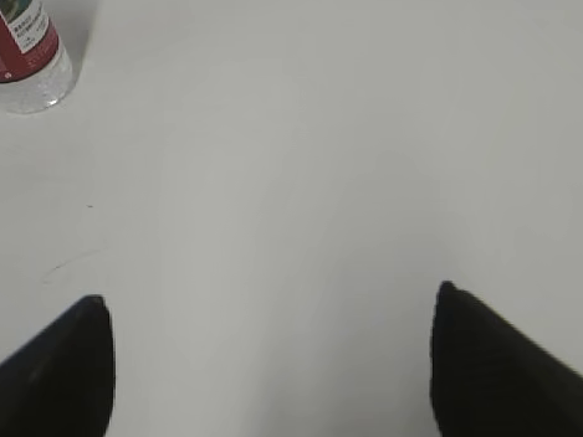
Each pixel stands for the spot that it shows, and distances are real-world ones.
Euclidean the point at (x=359, y=14)–the point at (x=64, y=52) ... 0.232 m
depth to the point at (x=277, y=371) ... 0.340 m
nearer to lens (the point at (x=18, y=343) / the point at (x=359, y=14)) ... the point at (x=18, y=343)
